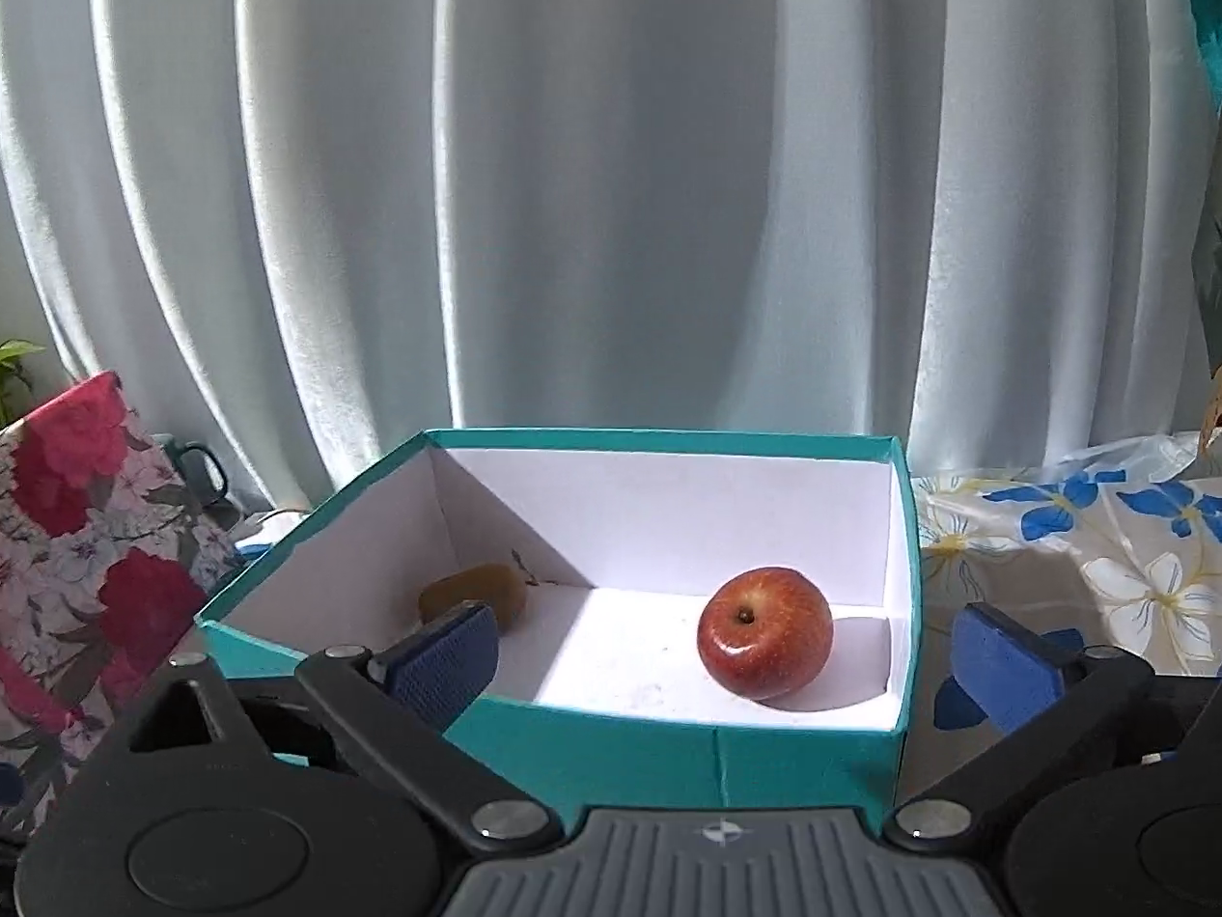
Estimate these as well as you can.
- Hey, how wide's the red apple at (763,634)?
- Around 6.4 centimetres.
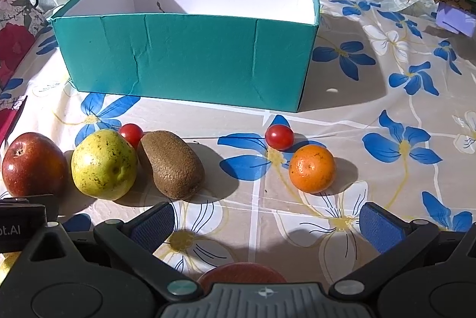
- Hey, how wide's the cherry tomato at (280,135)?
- Around 2.8 centimetres.
